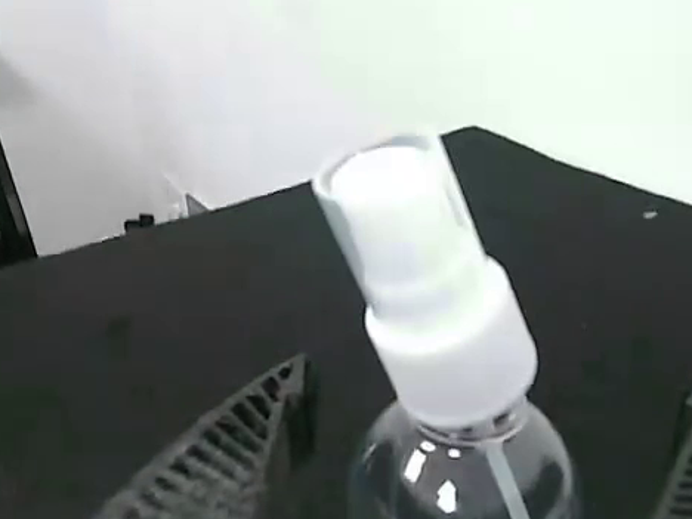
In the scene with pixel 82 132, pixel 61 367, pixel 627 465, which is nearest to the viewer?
pixel 627 465

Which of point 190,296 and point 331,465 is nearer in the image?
point 331,465

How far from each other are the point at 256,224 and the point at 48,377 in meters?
0.13

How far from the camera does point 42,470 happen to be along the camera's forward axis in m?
0.23

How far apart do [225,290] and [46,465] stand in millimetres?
105

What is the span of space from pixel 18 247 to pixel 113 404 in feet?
5.01

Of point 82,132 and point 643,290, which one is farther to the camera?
point 82,132

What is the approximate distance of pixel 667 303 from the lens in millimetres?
277

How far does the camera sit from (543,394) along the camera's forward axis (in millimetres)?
238

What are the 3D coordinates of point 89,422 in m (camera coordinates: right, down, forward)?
(-0.092, 0.059, 0.249)

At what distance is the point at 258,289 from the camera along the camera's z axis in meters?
0.31

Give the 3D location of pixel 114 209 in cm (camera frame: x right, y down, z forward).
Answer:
(-50.9, -11.1, 151.6)

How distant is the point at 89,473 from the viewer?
228mm

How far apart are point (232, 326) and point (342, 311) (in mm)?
47

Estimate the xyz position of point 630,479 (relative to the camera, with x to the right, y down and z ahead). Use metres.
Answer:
(0.088, 0.068, 0.204)

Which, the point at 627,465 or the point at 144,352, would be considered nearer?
the point at 627,465

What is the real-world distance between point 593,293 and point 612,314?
1.6cm

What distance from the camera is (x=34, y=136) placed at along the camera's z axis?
4.779 feet

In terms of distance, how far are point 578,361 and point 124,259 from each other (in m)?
0.22

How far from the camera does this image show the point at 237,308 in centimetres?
29.7

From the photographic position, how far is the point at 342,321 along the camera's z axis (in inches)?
11.18

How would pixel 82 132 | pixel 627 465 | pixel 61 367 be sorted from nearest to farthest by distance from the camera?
1. pixel 627 465
2. pixel 61 367
3. pixel 82 132

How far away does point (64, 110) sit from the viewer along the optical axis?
1.40 m
